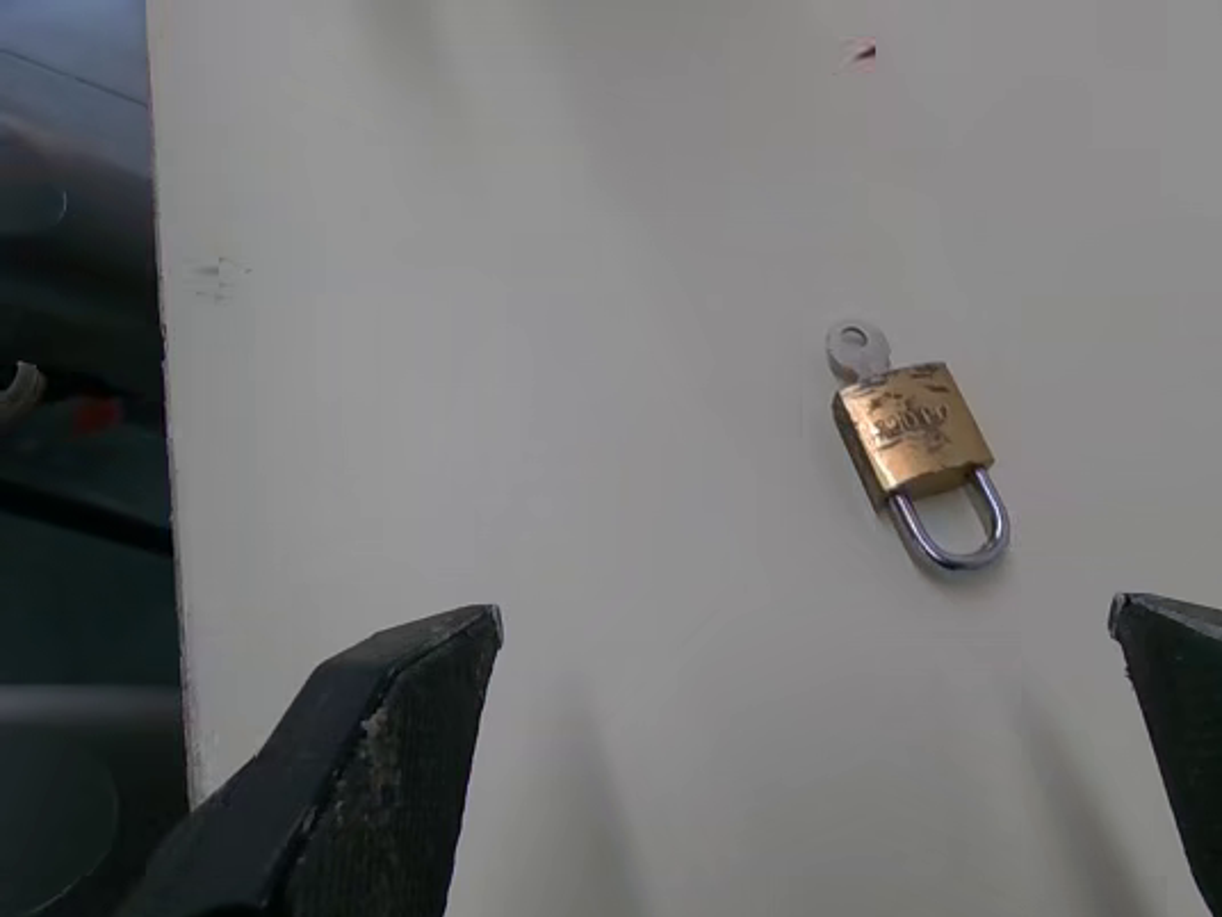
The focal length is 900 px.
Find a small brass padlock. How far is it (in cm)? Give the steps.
Pixel: (903, 420)
Edges: (858, 471), (973, 414)
Size in pixels = √((973 − 858)² + (471 − 414)²) = 128 px
Real size ≈ 2.4 cm
Distance = focal length × real size / size in pixels = 900 × 2.4 / 128 = 16.9 cm
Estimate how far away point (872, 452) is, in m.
0.162
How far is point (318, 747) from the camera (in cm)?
6.5
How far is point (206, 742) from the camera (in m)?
0.141
